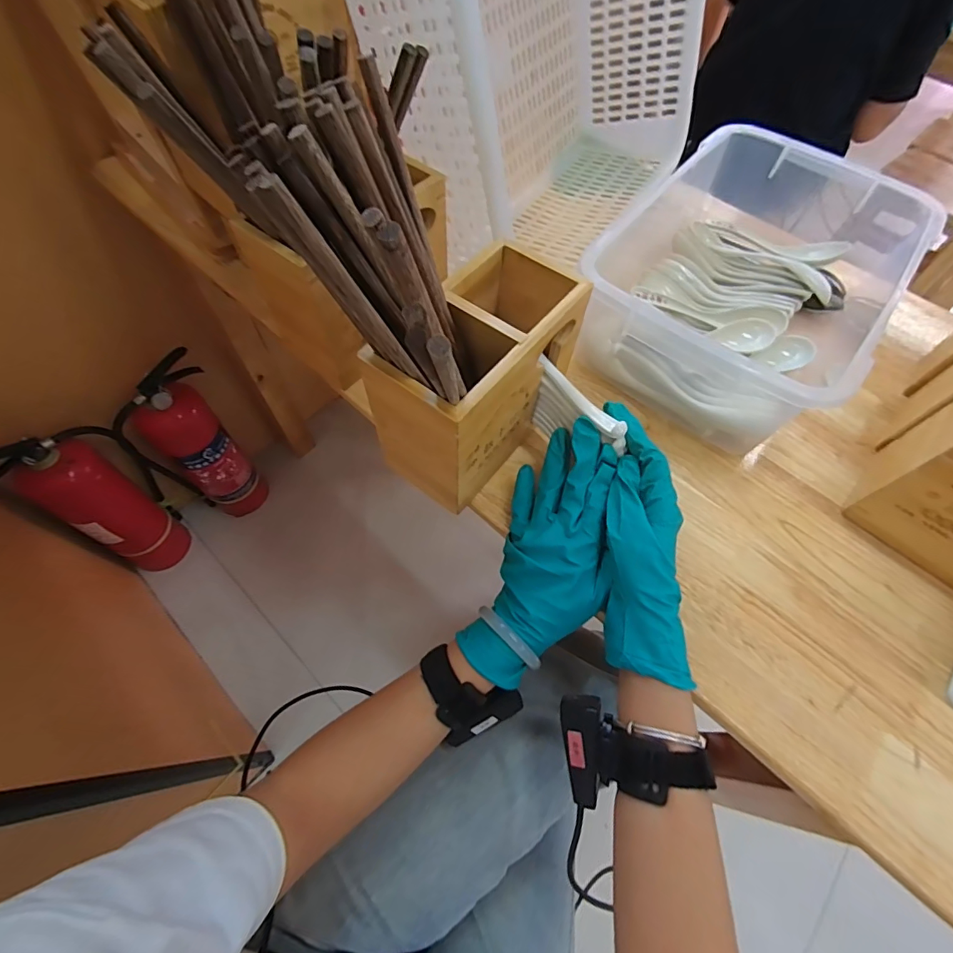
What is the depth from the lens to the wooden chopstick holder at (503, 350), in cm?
38.1
